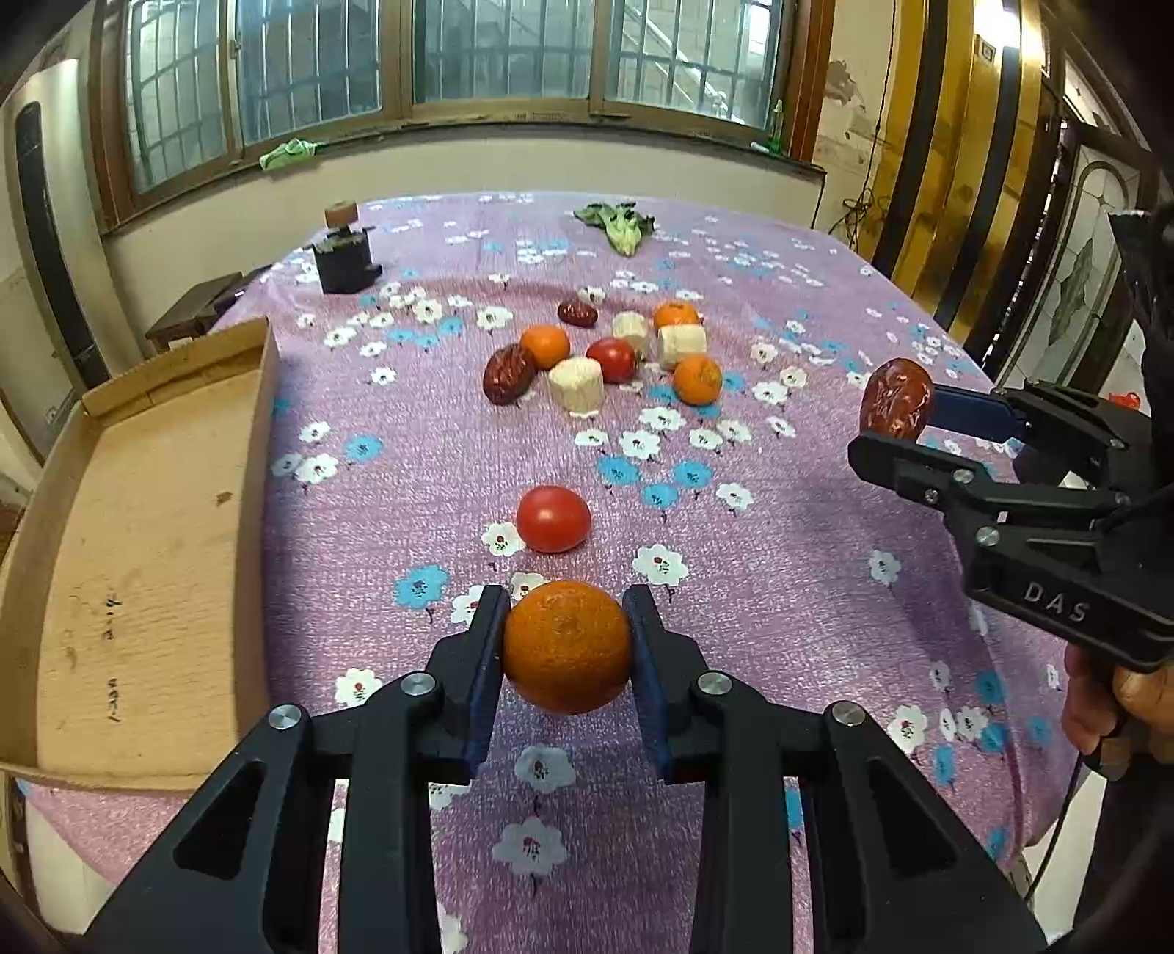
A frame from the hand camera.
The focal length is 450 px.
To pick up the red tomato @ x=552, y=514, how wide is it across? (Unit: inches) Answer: About 1.3in.
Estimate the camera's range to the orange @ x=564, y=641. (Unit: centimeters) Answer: About 9.6cm.
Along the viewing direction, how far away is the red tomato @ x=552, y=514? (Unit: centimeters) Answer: About 19.0cm.
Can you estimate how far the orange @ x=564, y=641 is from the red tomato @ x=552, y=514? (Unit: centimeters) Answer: About 9.7cm.
